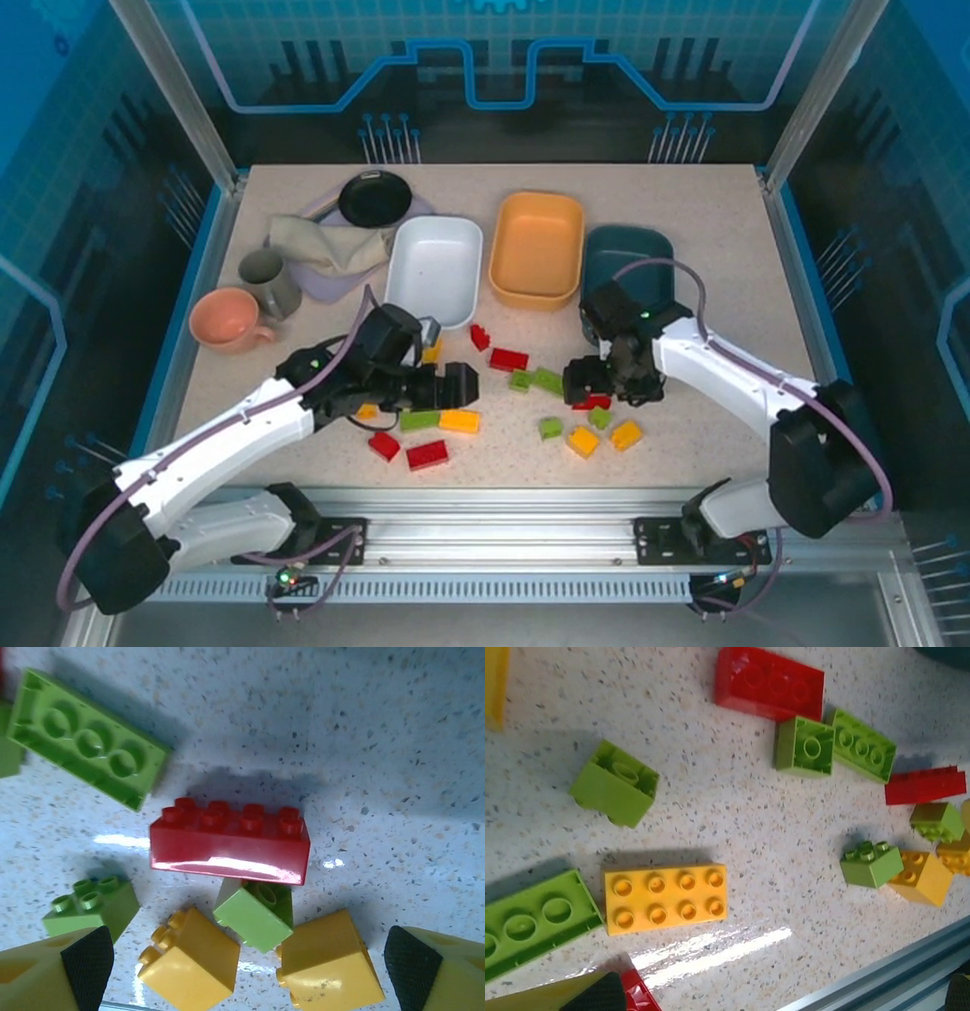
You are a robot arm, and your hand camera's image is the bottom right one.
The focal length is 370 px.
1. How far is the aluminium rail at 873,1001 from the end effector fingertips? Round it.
0.26 metres, roughly.
